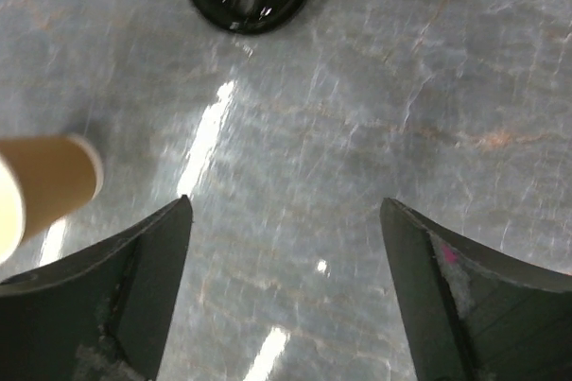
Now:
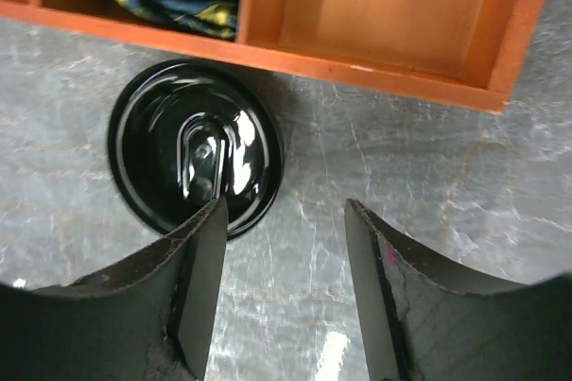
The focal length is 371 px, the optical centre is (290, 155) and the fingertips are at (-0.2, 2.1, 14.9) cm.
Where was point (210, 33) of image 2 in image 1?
out of view
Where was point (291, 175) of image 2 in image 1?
[312, 5]
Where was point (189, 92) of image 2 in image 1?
out of view
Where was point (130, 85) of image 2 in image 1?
out of view
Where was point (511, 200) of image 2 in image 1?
[463, 42]
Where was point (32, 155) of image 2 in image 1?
out of view
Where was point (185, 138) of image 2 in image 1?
out of view
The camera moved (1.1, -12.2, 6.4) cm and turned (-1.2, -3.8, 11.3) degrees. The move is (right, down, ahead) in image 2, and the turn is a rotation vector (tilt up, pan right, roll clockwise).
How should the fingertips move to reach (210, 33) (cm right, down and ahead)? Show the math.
Match in image 1: out of view, so can't triangulate
Depth ~ 13.5 cm
Right of the camera = (x - centre x) * depth / focal length = (210 - 290) * 13.5 / 371 = -2.9 cm
Down from the camera = (y - centre y) * depth / focal length = (33 - 155) * 13.5 / 371 = -4.4 cm
From the fingertips = (right, down, depth) - fingertips = (-2.9, -4.4, 13.5) - (-0.2, 2.1, 14.9) = (-2.7, -6.5, -1.4) cm
Between the fingers? no
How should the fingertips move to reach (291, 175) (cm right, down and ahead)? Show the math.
Match in image 1: (312, 5)
Lens distortion: small
With the camera's turn undone = (312, 5) rotated by (1.2, 3.8, -11.3) degrees = (306, -8)
Parallax in y = -8 - 175 = -183 px
Pixels from centre = -8 - 155 = -163 px
Depth = (focal length * move down - pixels from centre * move ahead) / parallax = (371 * (-12.2) - (-163) * 6.4) / (-183) = (-4526.2 - (-1043.2)) / (-183) = -3483 / (-183) = 19.0 cm
Right of the camera = (x - centre x) * depth / focal length = (291 - 290) * 19.0 / 371 = 0.1 cm
Down from the camera = (y - centre y) * depth / focal length = (175 - 155) * 19.0 / 371 = 1.0 cm
From the fingertips = (right, down, depth) - fingertips = (0.1, 1.0, 19.0) - (-0.2, 2.1, 14.9) = (0.3, -1.1, 4.1) cm
Between the fingers? no
